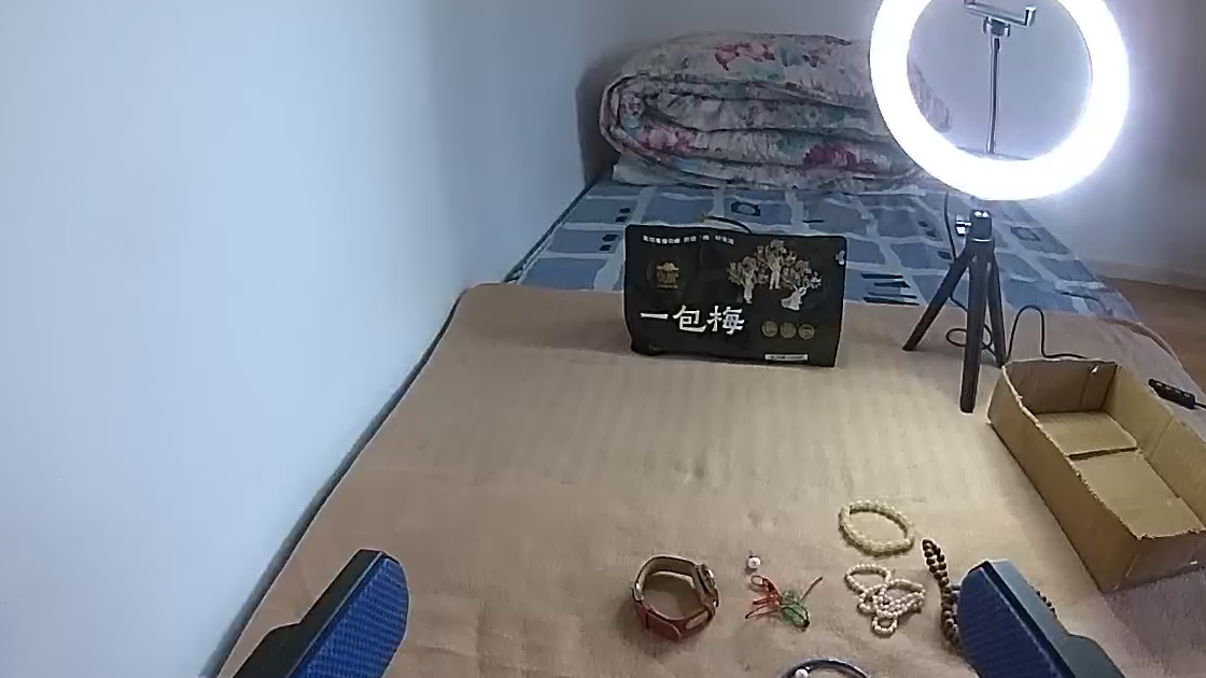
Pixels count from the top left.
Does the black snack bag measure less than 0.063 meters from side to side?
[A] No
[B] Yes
A
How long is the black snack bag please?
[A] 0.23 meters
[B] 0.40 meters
A
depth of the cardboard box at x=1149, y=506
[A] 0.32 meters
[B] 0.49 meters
B
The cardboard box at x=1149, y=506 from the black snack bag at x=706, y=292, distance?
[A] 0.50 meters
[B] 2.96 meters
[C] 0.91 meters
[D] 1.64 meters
A
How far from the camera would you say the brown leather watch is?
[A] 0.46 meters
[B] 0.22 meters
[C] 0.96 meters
A
